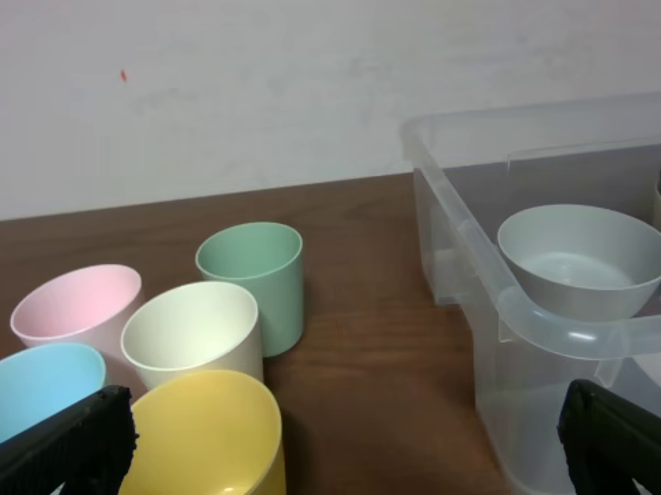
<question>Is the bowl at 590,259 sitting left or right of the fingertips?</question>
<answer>Right.</answer>
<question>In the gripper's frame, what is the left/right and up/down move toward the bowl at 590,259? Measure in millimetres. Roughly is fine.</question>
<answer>208 mm right / 97 mm down.</answer>
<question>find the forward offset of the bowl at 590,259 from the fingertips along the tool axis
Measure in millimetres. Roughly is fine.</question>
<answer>255 mm.</answer>
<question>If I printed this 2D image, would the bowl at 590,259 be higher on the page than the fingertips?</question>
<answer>Yes.</answer>
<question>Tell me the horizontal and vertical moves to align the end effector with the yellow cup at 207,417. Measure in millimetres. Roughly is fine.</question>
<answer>66 mm left / 104 mm down.</answer>
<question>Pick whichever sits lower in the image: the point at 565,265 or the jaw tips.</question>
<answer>The jaw tips.</answer>
